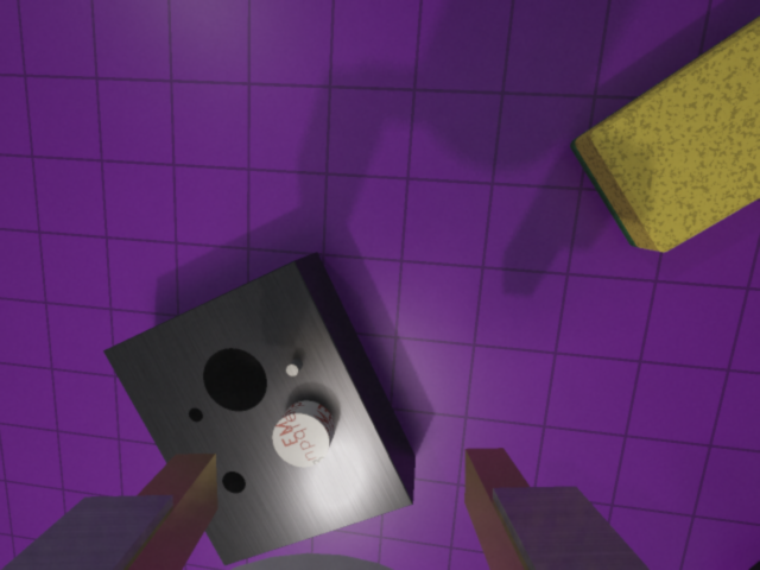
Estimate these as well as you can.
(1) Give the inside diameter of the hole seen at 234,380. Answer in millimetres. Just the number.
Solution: 32
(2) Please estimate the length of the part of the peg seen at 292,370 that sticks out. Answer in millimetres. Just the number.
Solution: 7
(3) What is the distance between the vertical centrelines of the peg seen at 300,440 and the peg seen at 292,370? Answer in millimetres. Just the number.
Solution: 31
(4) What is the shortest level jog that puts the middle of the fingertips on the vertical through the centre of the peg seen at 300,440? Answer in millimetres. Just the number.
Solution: 26
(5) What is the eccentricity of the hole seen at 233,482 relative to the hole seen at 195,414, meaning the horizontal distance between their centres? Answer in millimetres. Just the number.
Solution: 39
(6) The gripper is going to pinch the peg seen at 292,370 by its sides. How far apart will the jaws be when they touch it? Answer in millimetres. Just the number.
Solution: 5
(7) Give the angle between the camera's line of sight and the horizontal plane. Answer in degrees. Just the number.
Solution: 78
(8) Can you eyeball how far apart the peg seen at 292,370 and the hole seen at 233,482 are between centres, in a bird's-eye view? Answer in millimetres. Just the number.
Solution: 72
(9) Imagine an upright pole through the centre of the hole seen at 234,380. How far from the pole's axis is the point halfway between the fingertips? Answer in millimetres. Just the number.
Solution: 62
